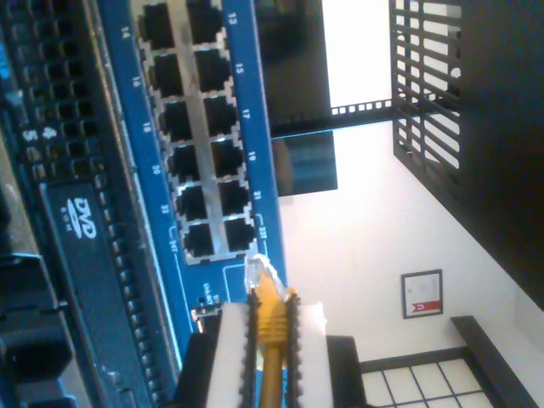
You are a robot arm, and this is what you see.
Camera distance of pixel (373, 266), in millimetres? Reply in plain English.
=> Looking through the camera, pixel (373, 266) is about 3550 millimetres away.
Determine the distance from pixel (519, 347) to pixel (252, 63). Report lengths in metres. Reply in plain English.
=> Pixel (252, 63) lies at a distance from pixel (519, 347) of about 4.139 metres.
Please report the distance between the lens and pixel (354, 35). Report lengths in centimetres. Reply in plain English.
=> The distance between the lens and pixel (354, 35) is 143.3 centimetres.
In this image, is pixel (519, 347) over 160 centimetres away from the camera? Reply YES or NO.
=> YES
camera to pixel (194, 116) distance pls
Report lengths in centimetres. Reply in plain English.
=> From the viewpoint of this photo, pixel (194, 116) is 16.4 centimetres away.
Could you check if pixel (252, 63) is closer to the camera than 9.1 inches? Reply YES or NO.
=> YES
